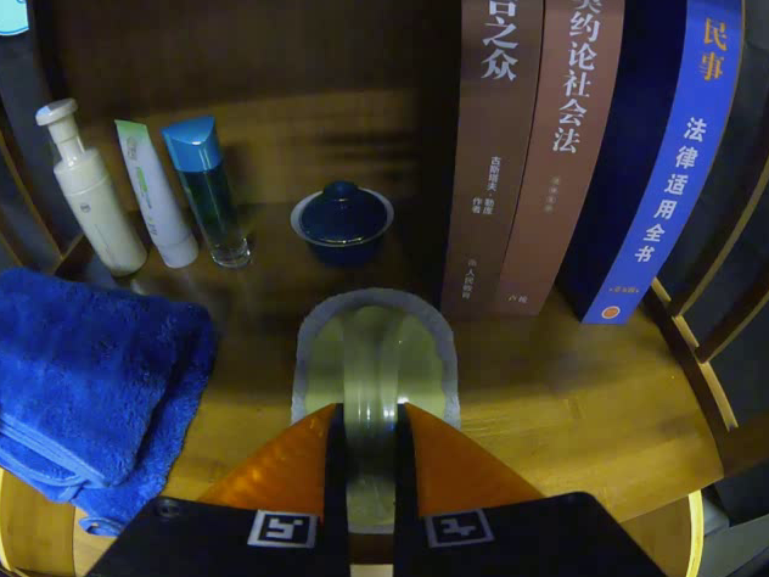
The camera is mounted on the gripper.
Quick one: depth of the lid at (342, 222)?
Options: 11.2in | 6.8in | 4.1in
11.2in

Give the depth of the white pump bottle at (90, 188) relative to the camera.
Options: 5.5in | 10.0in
10.0in

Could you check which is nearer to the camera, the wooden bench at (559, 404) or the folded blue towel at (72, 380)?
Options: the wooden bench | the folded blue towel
the folded blue towel

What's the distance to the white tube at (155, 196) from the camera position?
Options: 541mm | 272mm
272mm

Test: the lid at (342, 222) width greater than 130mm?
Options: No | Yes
No

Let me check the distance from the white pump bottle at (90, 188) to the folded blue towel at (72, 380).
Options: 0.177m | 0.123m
0.177m

